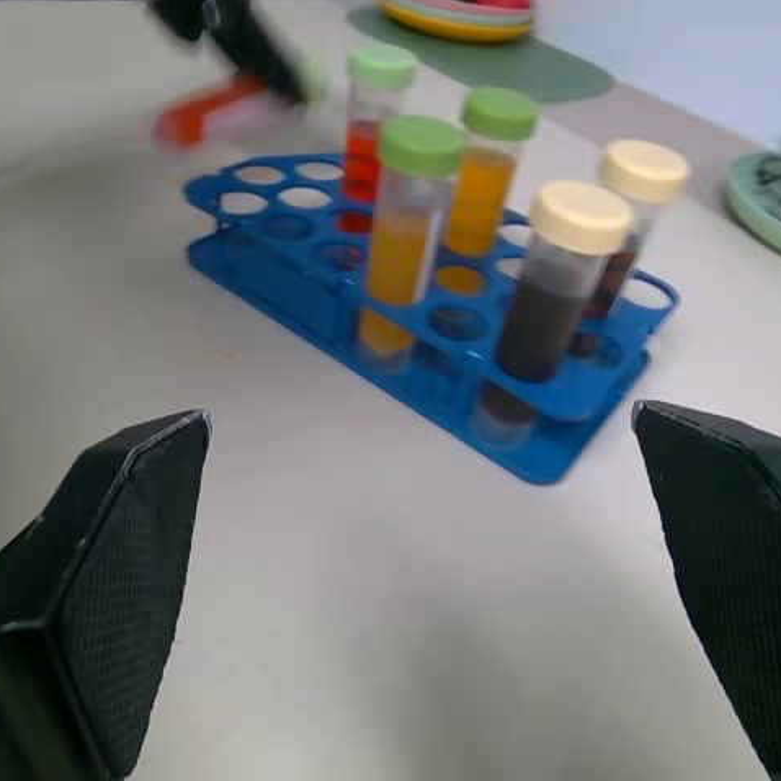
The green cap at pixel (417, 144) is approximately 3cm in width.
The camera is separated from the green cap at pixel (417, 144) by 25cm.
